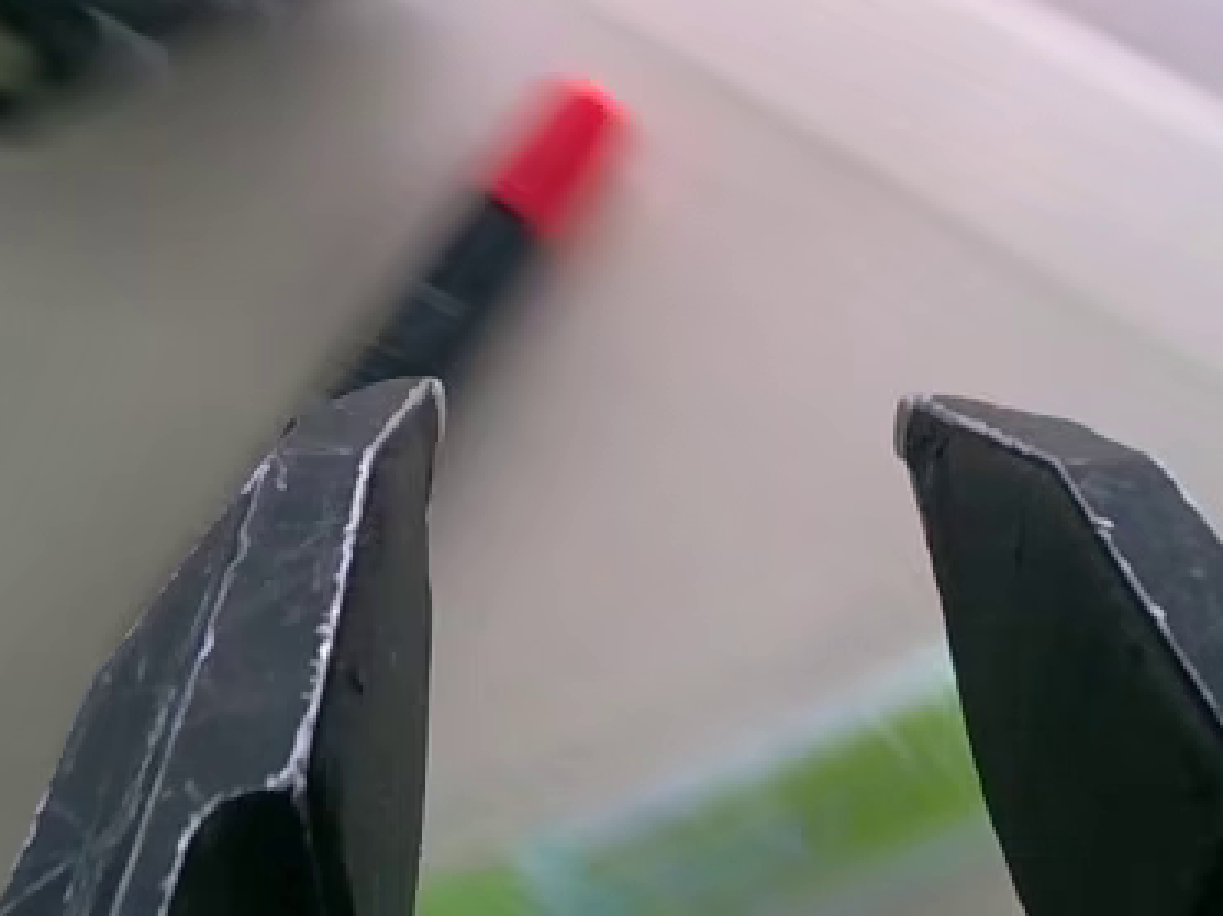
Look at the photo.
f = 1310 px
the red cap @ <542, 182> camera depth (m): 0.210
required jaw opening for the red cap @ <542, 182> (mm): 13
